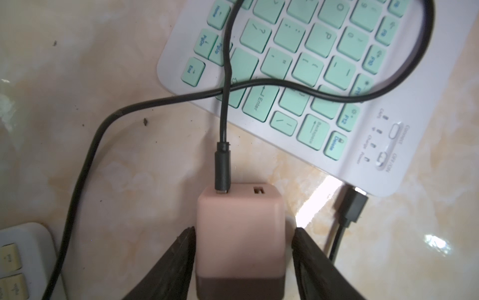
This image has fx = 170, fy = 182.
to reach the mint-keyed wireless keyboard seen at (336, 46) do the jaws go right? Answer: yes
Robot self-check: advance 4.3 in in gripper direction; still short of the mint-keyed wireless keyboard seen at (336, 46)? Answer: no
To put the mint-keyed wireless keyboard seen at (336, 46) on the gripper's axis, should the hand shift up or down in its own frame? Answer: up
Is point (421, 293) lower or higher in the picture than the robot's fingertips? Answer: lower
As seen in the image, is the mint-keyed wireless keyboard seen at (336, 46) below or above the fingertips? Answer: above
